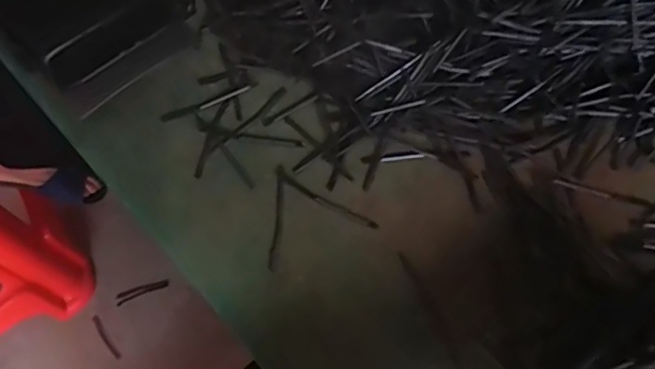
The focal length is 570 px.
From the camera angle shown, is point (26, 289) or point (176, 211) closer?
point (176, 211)

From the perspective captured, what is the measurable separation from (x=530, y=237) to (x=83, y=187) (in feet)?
2.784

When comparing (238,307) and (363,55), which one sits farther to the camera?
(363,55)

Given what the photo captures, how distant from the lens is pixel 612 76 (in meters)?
0.511

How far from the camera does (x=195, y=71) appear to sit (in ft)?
1.800

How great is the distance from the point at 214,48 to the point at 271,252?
222 millimetres

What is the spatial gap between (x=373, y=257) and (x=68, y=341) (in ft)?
2.640

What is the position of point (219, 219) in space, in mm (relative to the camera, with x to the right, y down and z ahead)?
(-92, 30, 483)

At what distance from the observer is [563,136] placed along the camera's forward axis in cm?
51.3

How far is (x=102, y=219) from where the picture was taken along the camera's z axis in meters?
1.069

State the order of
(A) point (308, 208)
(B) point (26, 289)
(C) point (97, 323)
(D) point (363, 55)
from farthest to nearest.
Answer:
(C) point (97, 323) > (B) point (26, 289) > (D) point (363, 55) > (A) point (308, 208)

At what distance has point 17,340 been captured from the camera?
1038mm

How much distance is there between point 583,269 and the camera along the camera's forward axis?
0.444 m

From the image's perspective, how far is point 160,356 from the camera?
100.7cm

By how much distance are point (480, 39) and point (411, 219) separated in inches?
7.02

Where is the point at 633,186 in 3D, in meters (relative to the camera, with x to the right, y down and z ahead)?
(0.264, 0.002, 0.488)

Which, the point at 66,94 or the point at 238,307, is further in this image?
the point at 66,94

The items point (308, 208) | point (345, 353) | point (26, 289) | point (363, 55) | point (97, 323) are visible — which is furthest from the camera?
point (97, 323)

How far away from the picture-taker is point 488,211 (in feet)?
1.549

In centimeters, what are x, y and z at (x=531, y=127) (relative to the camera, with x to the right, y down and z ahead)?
(18.5, -5.2, 51.3)

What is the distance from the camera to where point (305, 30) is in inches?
21.60

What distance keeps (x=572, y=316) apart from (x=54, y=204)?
0.915 m

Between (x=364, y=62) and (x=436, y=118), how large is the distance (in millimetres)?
86
